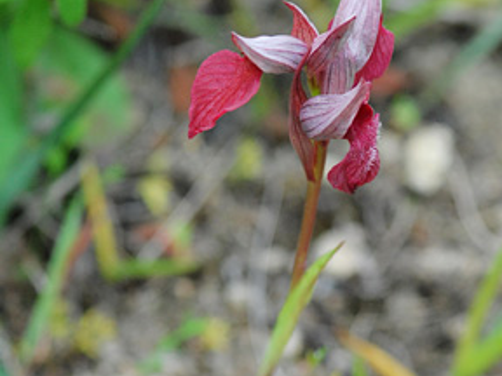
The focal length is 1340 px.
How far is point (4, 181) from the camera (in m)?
0.462
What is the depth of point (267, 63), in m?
0.304
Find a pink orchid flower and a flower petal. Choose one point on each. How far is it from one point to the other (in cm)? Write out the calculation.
Pink orchid flower: at (314, 77), depth ≈ 30.9 cm
Flower petal: at (361, 7), depth ≈ 30.1 cm
Gap across the image ≈ 1.8 cm
Depth gap = 30.9 - 30.1 = 0.8 cm
Distance = √(gap across the image² + depth gap²) = √(1.8² + 0.8²) = 2.0 cm
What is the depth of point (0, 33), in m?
0.456
